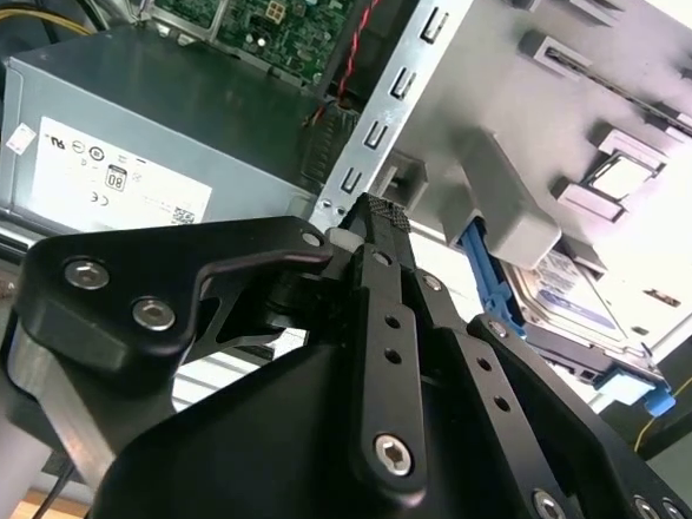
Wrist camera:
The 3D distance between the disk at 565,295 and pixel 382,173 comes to 148 millimetres.
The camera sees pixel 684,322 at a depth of 448 millimetres.
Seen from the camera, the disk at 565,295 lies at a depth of 302 millimetres.
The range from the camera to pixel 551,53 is 297 millimetres.
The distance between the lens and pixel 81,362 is 68 millimetres.
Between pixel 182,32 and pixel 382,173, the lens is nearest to pixel 182,32.
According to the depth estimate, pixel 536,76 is 325 millimetres from the camera.
